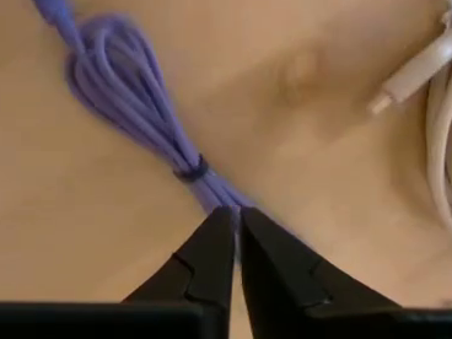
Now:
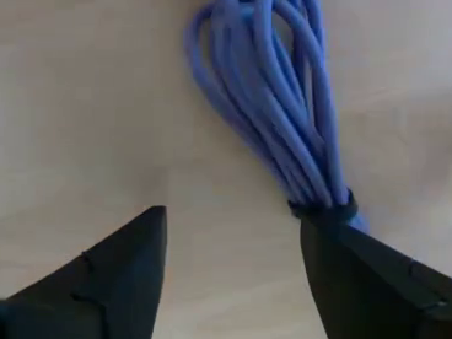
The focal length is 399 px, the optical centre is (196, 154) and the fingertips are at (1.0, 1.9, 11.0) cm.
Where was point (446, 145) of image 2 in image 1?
[266, 104]
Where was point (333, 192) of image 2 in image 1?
[187, 159]
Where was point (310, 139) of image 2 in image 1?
[159, 126]
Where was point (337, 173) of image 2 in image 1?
[184, 145]
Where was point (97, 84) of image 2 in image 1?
[17, 118]
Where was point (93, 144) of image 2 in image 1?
[24, 162]
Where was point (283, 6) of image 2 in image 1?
[117, 45]
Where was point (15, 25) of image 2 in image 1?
out of view
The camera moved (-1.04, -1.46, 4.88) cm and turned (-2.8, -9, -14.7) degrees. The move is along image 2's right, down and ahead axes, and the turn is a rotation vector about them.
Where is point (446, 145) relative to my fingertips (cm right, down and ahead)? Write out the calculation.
In image 1: (266, 104)
Lens distortion: small
Corrected for the turn = (266, 104) rotated by (2.8, 9, 14.7) degrees = (347, 110)
Disparity in x = 347 - 446 = -99 px
Pixels from centre = 347 - 196 = 151 px
Depth = (focal length × move right - pixels from centre × move ahead) / disparity = (399 × (-1.04) - 151 × 4.88) / (-99) = (-414.96 - 736.88) / (-99) = -1151.84 / (-99) = 11.6 cm
Right of the camera = (x - centre x) × depth / focal length = (446 - 196) × 11.6 / 399 = 7.3 cm
Down from the camera = (y - centre y) × depth / focal length = (145 - 154) × 11.6 / 399 = -0.3 cm
Offset = (right, down, depth) - fingertips = (7.3, -0.3, 11.6) - (1.0, 1.9, 11.0) = (6.3, -2.2, 0.6) cm
Between the fingers? no
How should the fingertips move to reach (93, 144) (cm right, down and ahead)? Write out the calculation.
In image 1: (24, 162)
Lens distortion: small
Corrected for the turn = (24, 162) rotated by (2.8, 9, 14.7) degrees = (99, 109)
Disparity in y = 109 - 144 = -35 px
Pixels from centre = 109 - 154 = -45 px
Depth = (focal length × move down - pixels from centre × move ahead) / disparity = (399 × (-1.46) - (-45) × 4.88) / (-35) = (-582.54 - (-219.6)) / (-35) = -362.94 / (-35) = 10.4 cm
Right of the camera = (x - centre x) × depth / focal length = (93 - 196) × 10.4 / 399 = -2.7 cm
Down from the camera = (y - centre y) × depth / focal length = (144 - 154) × 10.4 / 399 = -0.3 cm
Offset = (right, down, depth) - fingertips = (-2.7, -0.3, 10.4) - (1.0, 1.9, 11.0) = (-3.7, -2.2, -0.6) cm
Between the fingers? no
